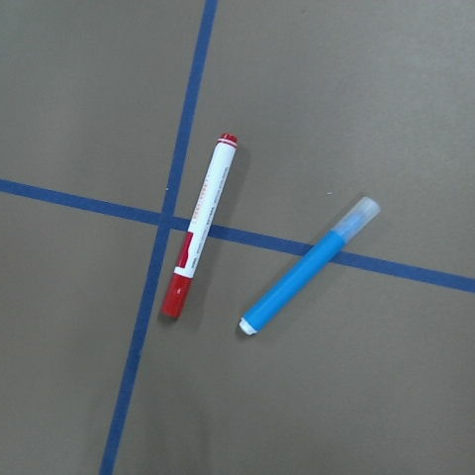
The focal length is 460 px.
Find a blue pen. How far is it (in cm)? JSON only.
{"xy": [364, 212], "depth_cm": 32.9}
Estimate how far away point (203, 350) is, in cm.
33.2
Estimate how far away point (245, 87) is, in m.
0.353
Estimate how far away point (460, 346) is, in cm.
31.5
